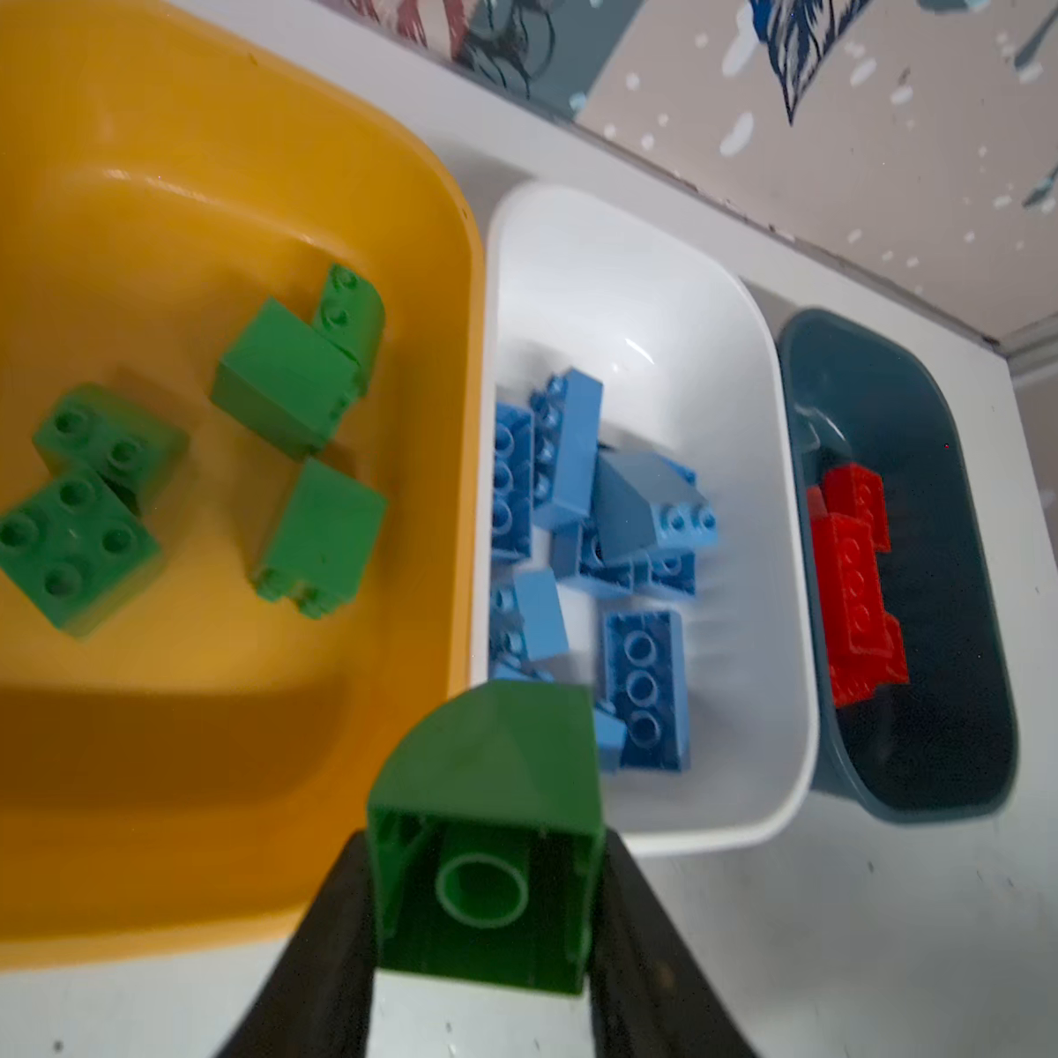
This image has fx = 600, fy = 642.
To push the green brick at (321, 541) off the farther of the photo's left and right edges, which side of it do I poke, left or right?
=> Left.
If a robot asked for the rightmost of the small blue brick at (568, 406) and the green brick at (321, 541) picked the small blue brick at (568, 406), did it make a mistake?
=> No.
